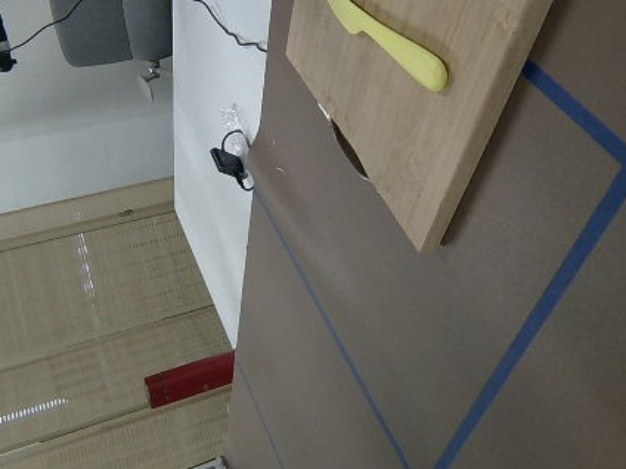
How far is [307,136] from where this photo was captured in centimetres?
64.4

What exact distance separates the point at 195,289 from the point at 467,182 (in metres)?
2.024

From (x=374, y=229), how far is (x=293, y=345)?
0.310 metres

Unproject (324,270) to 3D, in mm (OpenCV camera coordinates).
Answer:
(11, 36, 687)

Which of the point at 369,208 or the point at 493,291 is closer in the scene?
the point at 493,291

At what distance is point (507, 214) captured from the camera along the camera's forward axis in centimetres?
40.5

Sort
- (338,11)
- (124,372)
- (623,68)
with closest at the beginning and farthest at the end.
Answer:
1. (623,68)
2. (338,11)
3. (124,372)

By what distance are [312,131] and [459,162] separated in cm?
24.4

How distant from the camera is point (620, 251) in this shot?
0.335m

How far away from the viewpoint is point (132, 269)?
238.4 centimetres

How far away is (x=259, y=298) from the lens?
920mm

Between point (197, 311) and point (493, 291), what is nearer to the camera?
point (493, 291)

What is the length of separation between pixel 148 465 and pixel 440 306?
1674 millimetres

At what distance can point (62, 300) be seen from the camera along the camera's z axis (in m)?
2.268

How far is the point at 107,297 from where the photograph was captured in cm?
229.8

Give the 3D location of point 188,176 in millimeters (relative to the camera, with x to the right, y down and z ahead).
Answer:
(-292, -137, 1586)

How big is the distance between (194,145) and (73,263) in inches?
43.02

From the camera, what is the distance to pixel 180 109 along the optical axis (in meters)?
1.514

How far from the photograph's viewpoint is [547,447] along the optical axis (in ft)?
1.411

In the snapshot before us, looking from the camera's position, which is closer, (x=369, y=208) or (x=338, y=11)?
(x=338, y=11)

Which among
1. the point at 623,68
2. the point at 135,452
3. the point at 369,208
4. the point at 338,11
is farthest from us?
the point at 135,452

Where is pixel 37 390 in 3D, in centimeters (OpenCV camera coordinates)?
(-82.2, 46.3, 206.0)
